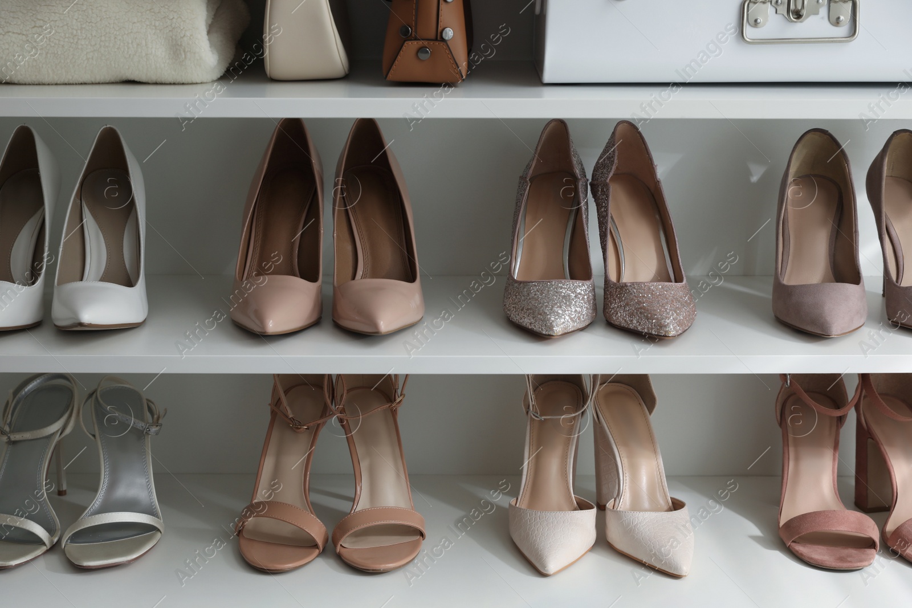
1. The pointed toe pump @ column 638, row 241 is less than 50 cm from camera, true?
no
